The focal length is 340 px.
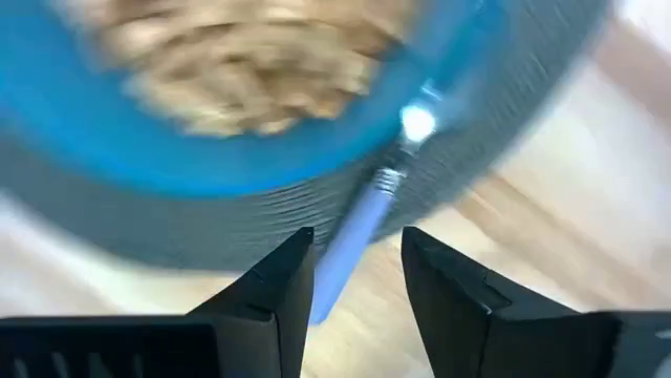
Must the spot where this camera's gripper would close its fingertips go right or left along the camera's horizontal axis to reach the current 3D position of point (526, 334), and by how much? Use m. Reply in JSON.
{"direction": "right", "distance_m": 0.018}

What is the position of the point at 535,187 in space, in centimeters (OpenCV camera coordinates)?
(9.1, -0.1, 15.5)

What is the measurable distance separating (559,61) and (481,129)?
0.131 ft

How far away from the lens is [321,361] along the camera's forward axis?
0.196 m

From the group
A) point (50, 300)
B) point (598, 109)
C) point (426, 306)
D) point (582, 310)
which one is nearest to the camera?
point (426, 306)

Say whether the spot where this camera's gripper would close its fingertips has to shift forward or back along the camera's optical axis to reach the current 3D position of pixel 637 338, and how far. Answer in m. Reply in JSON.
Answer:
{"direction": "back", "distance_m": 0.074}

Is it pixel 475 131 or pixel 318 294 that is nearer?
pixel 475 131

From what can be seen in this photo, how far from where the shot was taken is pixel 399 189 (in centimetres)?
16.0

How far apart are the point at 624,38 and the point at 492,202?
82mm

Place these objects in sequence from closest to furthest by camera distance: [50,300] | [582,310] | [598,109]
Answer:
[598,109], [582,310], [50,300]

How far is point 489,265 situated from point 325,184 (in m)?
0.090

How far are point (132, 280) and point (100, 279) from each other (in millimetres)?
22

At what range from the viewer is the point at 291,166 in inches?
6.22

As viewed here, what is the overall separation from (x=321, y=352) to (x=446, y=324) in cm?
13.8

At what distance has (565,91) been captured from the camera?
142 millimetres

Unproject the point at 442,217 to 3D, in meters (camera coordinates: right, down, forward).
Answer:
(0.051, 0.013, 0.163)

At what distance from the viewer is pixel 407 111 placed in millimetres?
143

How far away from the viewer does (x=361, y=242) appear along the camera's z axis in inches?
6.37

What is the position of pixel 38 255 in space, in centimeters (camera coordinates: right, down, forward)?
(-18.0, 4.0, 20.4)

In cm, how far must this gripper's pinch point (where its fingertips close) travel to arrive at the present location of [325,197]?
6.1

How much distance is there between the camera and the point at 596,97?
0.142 metres

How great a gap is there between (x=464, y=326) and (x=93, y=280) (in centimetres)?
22.0

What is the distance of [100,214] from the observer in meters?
0.188

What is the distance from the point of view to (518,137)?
14.9cm

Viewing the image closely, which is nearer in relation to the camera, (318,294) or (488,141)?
(488,141)

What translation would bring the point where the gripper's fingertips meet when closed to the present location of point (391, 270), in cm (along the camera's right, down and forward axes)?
(1.8, 2.2, 6.5)

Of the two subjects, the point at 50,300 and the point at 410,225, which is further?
the point at 50,300
